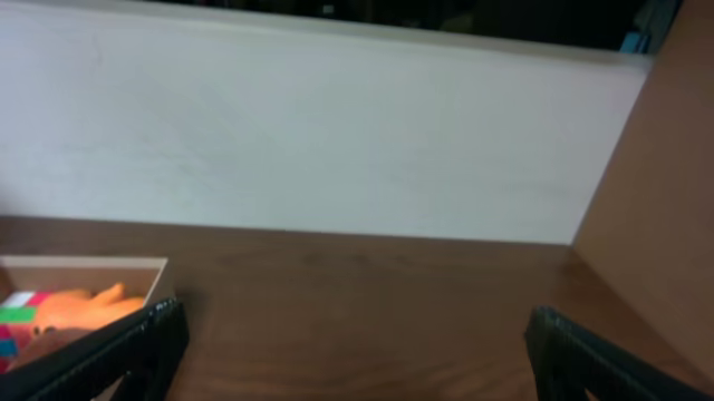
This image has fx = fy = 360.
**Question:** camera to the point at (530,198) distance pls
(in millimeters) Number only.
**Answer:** 712

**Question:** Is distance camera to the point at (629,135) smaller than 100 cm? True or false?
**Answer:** True

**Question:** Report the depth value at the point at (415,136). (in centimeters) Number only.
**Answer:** 64.2

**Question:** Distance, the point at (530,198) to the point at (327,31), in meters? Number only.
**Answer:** 0.492

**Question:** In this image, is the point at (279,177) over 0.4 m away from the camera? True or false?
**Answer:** True

